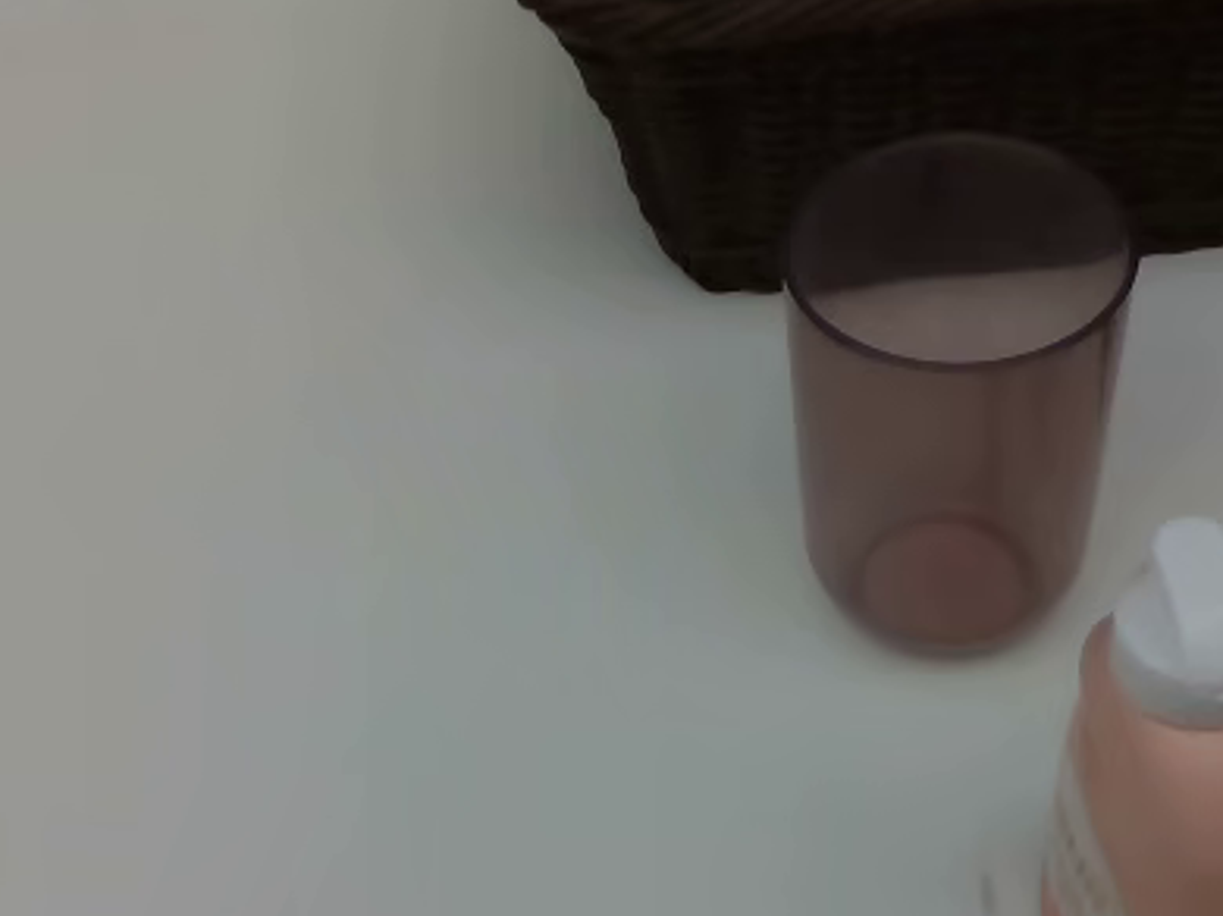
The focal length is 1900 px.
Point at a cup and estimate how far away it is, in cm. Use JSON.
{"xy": [951, 381], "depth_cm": 29.3}
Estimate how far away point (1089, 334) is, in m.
0.29
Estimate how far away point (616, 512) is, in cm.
38.2
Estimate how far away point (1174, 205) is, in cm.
40.6
